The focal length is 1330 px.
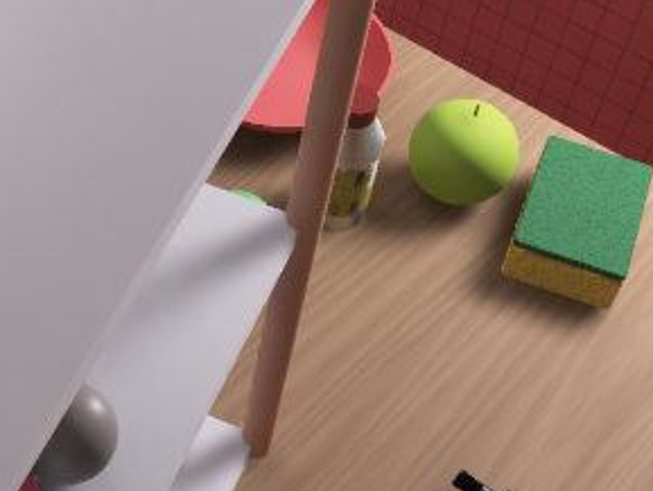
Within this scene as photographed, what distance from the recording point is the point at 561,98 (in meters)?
1.38

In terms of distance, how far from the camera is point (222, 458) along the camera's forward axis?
77.2 cm

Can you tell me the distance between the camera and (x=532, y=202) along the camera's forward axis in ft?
3.02

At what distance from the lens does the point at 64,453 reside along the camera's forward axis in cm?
50.1

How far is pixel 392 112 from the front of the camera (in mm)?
1017

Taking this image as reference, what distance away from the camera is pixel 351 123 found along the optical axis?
0.86m
